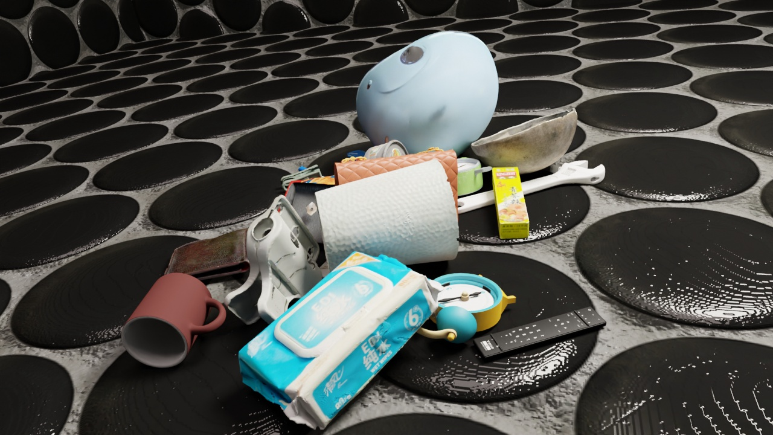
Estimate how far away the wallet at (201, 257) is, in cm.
79.4
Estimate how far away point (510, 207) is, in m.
0.802
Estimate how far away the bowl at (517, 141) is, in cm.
92.7
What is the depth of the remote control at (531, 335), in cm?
58.6
